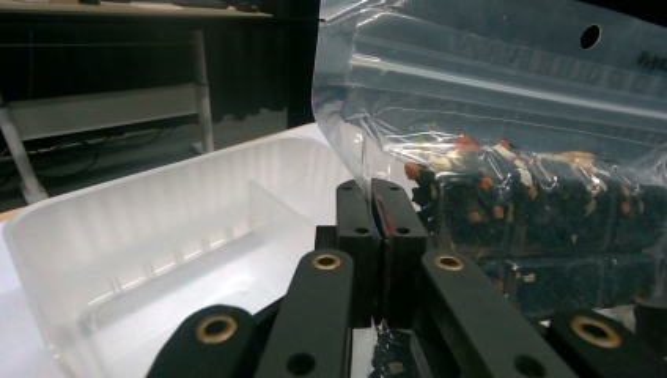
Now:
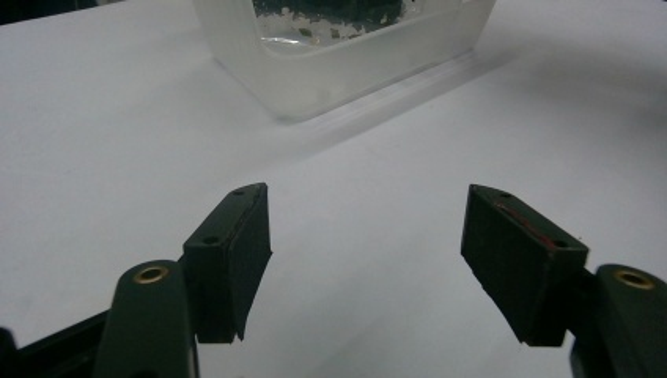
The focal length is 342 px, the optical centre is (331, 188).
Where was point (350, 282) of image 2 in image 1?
out of view
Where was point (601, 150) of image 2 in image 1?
out of view
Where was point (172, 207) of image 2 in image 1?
out of view
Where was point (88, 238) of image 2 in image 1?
out of view
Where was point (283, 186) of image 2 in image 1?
out of view
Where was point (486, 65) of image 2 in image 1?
hidden
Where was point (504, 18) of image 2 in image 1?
hidden
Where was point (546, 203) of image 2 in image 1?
out of view
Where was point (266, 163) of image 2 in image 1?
out of view
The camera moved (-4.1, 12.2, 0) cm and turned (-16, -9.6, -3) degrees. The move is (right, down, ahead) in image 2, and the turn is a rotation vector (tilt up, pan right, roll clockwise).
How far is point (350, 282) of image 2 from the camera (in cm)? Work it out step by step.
In image 1: out of view, so can't triangulate
Estimated depth ≈ 15.9 cm
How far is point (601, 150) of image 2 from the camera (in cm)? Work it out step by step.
In image 1: out of view, so can't triangulate
Estimated depth ≈ 23.0 cm
